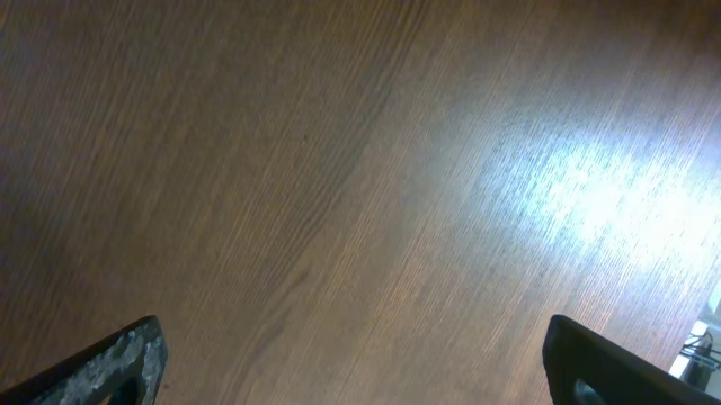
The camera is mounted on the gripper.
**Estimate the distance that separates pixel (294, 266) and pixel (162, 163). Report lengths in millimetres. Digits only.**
133

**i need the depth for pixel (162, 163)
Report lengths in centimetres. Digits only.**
28.6

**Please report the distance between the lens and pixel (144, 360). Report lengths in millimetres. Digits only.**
79

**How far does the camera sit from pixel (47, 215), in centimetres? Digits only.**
28.1

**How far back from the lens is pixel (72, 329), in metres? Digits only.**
0.292

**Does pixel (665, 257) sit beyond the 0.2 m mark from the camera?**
Yes

